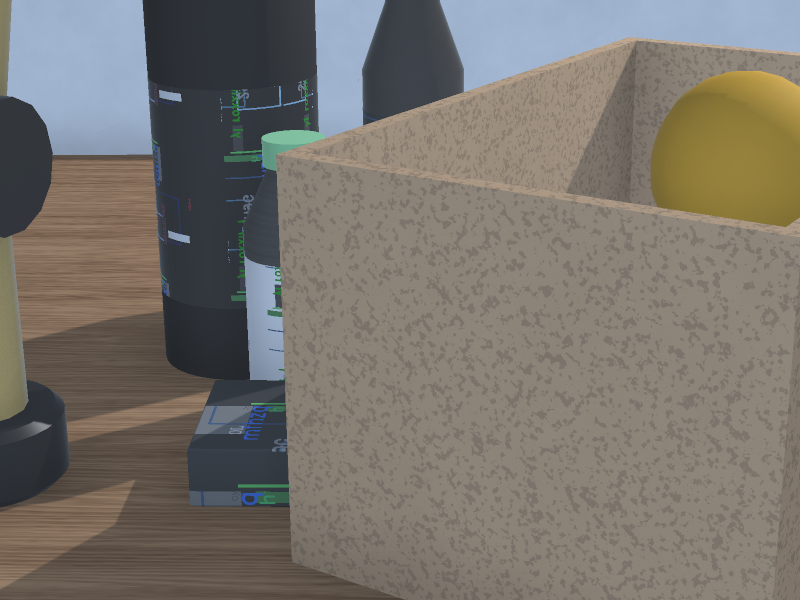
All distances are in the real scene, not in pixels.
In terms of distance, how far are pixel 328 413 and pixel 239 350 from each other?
221mm

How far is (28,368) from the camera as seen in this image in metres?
0.82

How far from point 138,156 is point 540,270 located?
812 mm

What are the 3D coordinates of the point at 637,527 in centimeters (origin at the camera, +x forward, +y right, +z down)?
(51.4, 8.1, 7.8)

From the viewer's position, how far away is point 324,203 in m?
0.55

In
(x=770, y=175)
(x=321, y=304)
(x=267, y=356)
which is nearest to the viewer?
(x=321, y=304)

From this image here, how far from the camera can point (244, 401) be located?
2.296 ft

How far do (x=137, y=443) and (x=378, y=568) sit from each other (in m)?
0.18

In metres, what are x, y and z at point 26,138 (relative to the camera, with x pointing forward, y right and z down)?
(0.637, -0.158, -0.068)

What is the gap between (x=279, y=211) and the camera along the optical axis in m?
0.56

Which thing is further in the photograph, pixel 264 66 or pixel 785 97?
pixel 264 66

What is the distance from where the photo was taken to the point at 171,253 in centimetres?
79.0

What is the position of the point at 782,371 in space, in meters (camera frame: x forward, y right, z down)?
(0.468, 0.119, 0.022)

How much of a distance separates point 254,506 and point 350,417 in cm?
10.7

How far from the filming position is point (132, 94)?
126.9 centimetres

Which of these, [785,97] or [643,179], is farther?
[643,179]

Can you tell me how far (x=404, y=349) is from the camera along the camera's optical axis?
1.802 ft

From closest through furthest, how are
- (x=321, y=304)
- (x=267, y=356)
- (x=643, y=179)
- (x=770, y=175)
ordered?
(x=321, y=304) → (x=770, y=175) → (x=267, y=356) → (x=643, y=179)

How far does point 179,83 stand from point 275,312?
12.9 centimetres

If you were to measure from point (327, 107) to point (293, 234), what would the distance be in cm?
71.6

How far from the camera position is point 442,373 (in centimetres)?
54.3

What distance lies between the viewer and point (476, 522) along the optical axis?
1.815ft

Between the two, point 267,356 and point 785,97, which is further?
point 267,356
